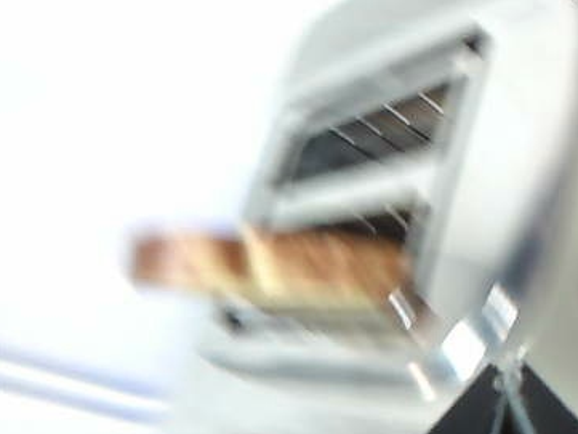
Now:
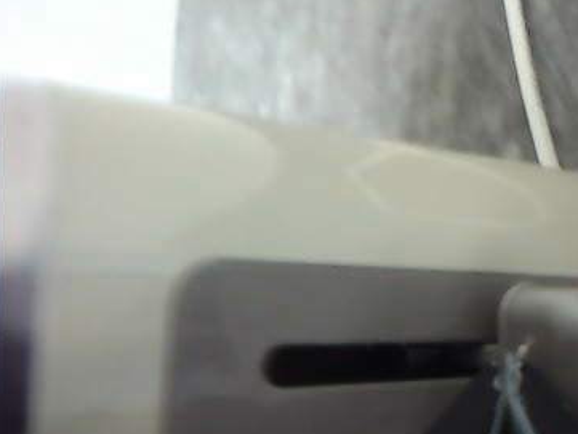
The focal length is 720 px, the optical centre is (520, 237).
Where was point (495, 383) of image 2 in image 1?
on the gripper
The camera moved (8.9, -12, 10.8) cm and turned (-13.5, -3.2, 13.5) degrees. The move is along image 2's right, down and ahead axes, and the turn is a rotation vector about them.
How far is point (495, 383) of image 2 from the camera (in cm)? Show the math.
In image 1: it moves with the camera, so can't triangulate
Depth ≈ 11.8 cm
